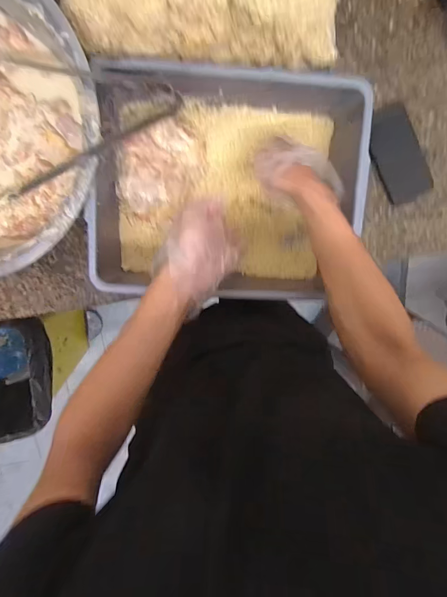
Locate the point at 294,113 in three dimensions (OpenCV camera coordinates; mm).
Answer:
(111, -289, 521)

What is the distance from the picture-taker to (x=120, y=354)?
0.38 meters

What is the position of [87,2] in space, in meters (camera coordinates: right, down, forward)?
(-0.172, -0.373, 0.421)

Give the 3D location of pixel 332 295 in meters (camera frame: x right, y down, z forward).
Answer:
(0.139, -0.003, 0.423)

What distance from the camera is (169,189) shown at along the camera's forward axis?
0.52 m

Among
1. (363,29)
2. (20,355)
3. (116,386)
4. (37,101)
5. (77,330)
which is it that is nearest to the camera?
(116,386)

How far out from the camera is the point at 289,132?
533 millimetres

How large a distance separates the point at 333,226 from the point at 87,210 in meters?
0.32

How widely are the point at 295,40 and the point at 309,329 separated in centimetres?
41.5

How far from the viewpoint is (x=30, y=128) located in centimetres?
49.7

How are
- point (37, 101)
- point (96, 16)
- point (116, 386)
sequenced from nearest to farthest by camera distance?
point (116, 386)
point (96, 16)
point (37, 101)

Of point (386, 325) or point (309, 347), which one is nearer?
point (386, 325)

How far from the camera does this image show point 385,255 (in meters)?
0.61

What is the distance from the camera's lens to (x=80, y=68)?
41.5 cm

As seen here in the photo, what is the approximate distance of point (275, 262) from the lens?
0.60m

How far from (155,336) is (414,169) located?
52.9 cm

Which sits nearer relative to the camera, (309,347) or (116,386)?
(116,386)

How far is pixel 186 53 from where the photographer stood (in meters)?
0.47

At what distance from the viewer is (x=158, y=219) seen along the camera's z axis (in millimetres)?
543

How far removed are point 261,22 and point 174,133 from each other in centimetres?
17.8

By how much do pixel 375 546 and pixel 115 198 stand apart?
565 mm

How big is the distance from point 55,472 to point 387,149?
0.67 metres

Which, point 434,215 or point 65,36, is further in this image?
point 434,215
